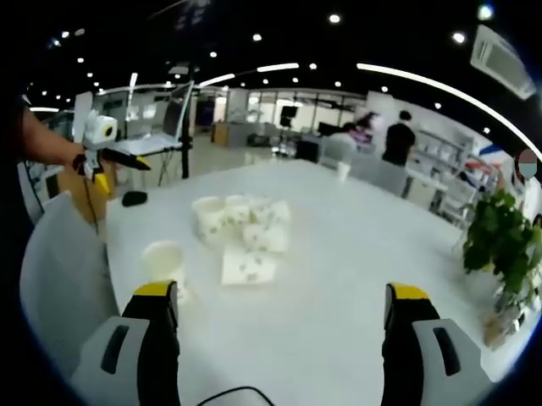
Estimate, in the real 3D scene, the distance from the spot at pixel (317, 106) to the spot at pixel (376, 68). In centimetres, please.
Straight line: 297.6 centimetres.
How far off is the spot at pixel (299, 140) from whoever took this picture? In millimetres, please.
Around 4734 millimetres.
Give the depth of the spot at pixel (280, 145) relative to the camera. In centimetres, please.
Approximately 545.1 centimetres.
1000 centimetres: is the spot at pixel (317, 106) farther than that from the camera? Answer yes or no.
no
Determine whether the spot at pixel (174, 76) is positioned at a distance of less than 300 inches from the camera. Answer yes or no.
yes
